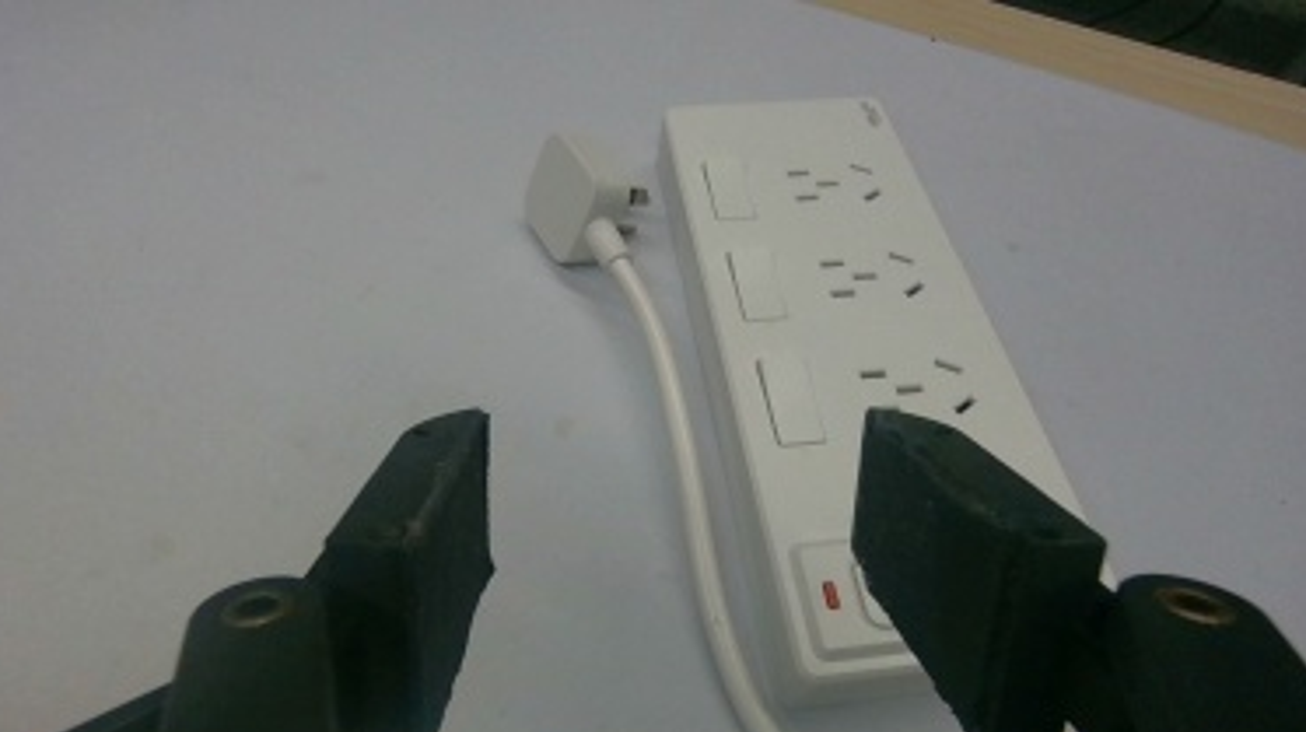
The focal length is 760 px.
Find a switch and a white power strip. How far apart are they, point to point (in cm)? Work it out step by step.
Switch: at (782, 369), depth: about 22.3 cm
White power strip: at (835, 306), depth: about 23.8 cm
Offset in the image plane: about 2.9 cm
Depth offset = 23.8 - 22.3 = 1.5 cm
Total distance = sqrt(offset in the image plane^2 + depth offset^2) = sqrt(2.9^2 + 1.5^2) = 3.3 cm
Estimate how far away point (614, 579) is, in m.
0.212
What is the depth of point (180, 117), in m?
0.323
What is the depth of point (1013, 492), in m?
0.079
